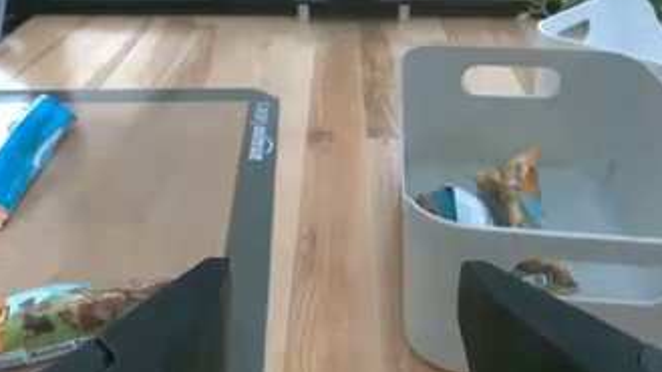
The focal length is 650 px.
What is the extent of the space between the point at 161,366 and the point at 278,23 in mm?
674

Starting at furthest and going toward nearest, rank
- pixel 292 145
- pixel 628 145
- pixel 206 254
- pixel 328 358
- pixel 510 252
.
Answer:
pixel 292 145 → pixel 628 145 → pixel 206 254 → pixel 328 358 → pixel 510 252

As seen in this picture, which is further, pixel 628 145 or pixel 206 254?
pixel 628 145

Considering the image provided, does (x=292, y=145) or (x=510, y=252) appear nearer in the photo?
(x=510, y=252)

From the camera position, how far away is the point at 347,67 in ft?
1.97

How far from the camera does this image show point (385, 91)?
0.55 m

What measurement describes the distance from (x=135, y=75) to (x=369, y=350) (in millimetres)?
371

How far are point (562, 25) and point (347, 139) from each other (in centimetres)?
17.2

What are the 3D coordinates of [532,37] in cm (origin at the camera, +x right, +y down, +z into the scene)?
(20.4, -15.2, 67.8)

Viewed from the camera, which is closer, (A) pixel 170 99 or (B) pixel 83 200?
(B) pixel 83 200

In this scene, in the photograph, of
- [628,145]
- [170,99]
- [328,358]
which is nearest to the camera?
[328,358]

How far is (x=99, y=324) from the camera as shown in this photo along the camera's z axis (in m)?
0.29

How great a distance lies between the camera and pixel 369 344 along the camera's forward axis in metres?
0.30

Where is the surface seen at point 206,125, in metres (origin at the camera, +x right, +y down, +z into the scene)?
(-0.095, -0.046, 0.488)

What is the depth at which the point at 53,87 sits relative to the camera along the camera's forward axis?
541 millimetres

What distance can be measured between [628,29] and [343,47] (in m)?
0.26

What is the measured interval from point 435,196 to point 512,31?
0.40 m

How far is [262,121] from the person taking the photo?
19.45 inches

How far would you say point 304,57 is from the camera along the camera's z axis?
0.62 m

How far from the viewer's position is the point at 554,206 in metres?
0.40

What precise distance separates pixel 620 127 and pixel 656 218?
67 millimetres

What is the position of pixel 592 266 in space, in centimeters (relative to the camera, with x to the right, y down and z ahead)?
(9.9, 3.0, 25.7)

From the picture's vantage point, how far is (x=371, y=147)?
0.47 meters
